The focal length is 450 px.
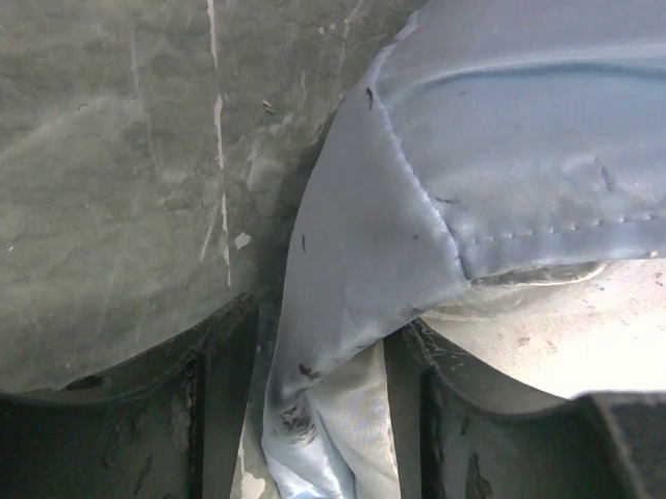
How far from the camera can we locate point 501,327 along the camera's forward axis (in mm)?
212

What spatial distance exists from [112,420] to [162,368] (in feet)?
0.101

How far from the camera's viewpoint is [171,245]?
0.589 ft

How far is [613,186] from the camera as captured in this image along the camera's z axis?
0.287ft

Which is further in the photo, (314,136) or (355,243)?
(314,136)

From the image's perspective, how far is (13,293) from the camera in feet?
0.459

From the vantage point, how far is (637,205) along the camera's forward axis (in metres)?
0.085

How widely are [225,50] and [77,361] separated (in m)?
0.138

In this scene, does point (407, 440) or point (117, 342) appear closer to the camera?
point (407, 440)

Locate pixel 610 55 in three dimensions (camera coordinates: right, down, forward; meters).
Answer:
(0.064, -0.045, 0.102)

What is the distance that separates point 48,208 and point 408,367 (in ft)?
0.413

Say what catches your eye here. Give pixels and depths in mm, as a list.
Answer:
- speckled pillow [604, 321]: 209 mm

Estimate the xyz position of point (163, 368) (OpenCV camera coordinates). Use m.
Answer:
(-0.032, 0.023, 0.085)

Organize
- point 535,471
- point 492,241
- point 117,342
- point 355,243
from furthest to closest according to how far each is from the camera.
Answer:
1. point 117,342
2. point 355,243
3. point 492,241
4. point 535,471

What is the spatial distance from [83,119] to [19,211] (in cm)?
3.7

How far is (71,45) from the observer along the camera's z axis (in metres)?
0.149

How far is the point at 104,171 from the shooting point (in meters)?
0.159

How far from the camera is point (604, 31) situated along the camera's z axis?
0.106 m
